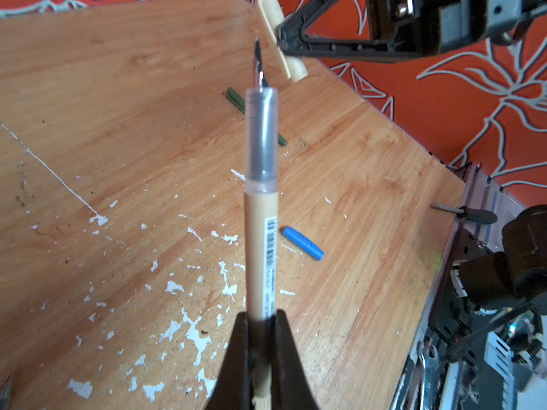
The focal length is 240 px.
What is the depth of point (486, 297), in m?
0.316
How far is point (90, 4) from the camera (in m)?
0.467
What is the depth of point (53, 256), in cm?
23.7
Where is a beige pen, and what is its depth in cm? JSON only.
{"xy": [262, 96], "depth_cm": 6.9}
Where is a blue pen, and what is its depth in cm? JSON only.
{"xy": [290, 232], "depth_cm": 31.3}
